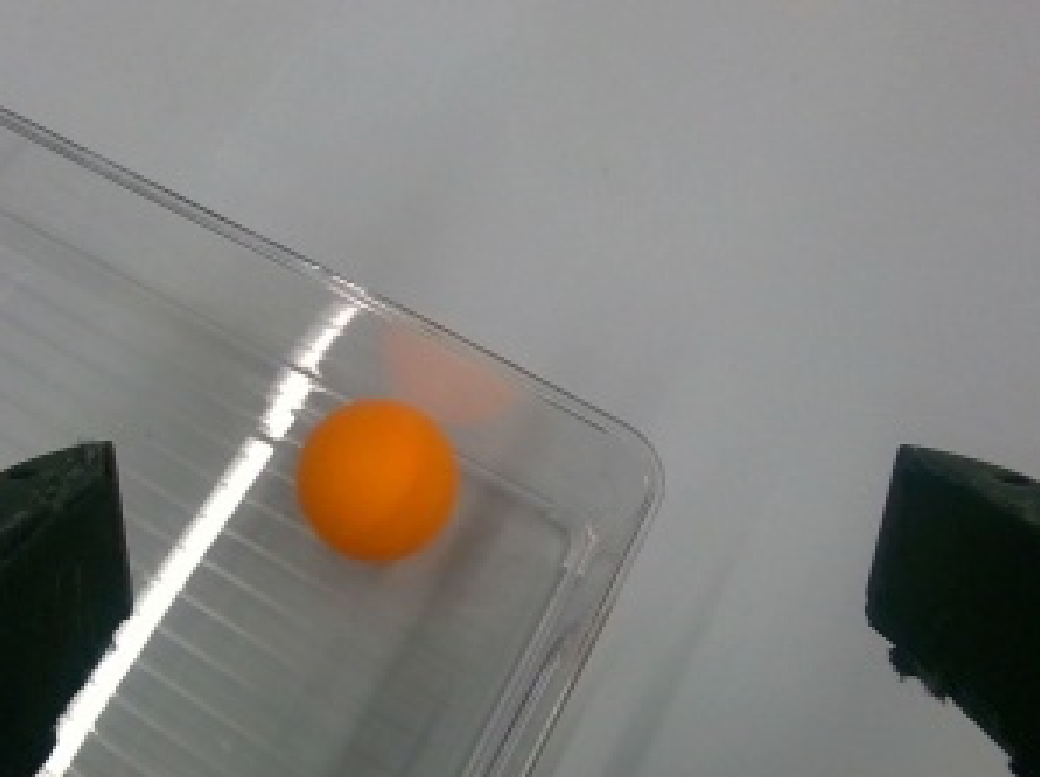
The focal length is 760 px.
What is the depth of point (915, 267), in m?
0.234
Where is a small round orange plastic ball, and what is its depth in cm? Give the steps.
Position in the image: (376, 470)
Edges: (378, 400), (378, 561)
Span in the image = 561 - 400 = 161 px
Real span: about 3.9 cm
Distance = focal length * real span / span in the image = 760 * 3.9 / 161 = 18.4 cm
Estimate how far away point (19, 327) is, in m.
0.242
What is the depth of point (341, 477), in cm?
18.1
